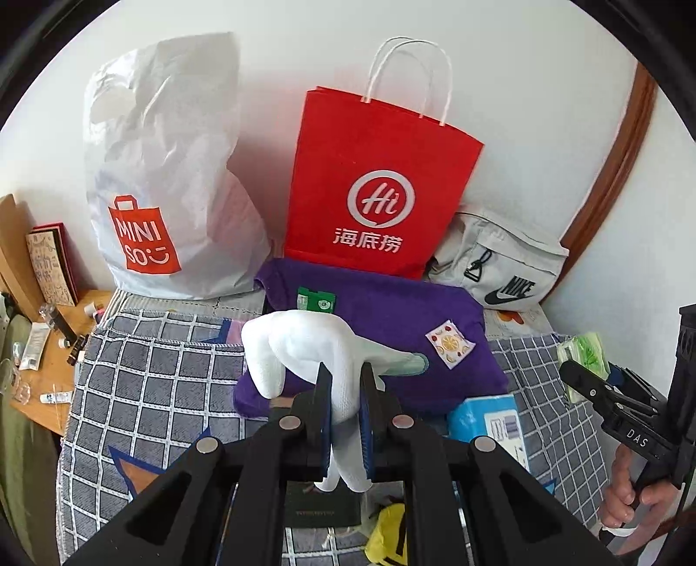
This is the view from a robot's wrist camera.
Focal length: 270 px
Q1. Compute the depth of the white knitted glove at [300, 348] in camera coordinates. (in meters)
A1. 0.119 m

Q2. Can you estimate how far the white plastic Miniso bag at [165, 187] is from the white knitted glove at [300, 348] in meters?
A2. 0.198 m

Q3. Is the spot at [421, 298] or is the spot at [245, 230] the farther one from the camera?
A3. the spot at [421, 298]

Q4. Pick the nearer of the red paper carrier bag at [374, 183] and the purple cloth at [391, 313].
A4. the red paper carrier bag

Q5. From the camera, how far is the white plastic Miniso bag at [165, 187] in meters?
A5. 0.184 m

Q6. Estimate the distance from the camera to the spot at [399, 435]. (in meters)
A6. 0.068 m

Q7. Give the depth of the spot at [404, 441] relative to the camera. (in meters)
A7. 0.067 m

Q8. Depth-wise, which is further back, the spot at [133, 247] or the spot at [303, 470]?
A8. the spot at [133, 247]

